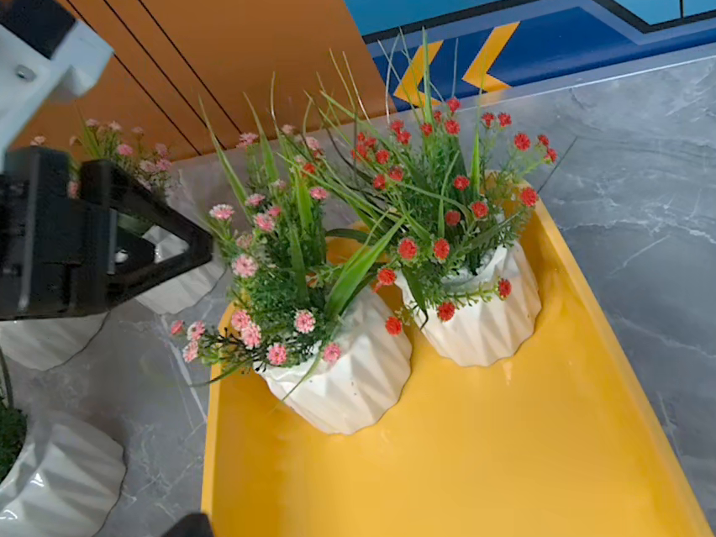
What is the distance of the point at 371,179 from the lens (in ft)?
1.12

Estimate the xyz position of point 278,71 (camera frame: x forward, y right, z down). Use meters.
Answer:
(0.664, -0.083, -0.210)

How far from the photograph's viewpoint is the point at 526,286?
377 millimetres

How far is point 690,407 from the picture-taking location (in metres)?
0.32

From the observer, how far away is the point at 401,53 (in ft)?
1.99

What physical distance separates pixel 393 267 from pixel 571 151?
0.24 m

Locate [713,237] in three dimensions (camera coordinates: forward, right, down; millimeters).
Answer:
(368, 261, -21)

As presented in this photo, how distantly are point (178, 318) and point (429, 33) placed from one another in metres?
0.36

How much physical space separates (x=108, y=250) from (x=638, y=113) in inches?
16.57

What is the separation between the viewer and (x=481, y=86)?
60.8 cm

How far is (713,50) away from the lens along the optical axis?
46.7 cm

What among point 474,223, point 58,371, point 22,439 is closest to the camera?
point 474,223

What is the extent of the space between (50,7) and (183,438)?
31.1cm

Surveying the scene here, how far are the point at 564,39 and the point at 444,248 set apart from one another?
1.143 feet

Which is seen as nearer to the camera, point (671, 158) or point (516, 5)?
point (671, 158)

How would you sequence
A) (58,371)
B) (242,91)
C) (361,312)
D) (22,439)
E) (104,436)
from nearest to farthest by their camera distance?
1. (361,312)
2. (22,439)
3. (104,436)
4. (58,371)
5. (242,91)

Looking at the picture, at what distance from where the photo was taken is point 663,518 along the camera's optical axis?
287 mm

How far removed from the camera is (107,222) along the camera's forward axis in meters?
0.30

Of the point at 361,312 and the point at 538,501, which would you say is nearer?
the point at 538,501

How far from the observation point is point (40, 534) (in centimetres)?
47.1

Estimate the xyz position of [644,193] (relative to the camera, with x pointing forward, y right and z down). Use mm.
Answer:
(417, 231, -57)

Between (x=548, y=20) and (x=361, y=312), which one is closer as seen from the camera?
(x=361, y=312)

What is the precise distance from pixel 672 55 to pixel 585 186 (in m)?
0.18
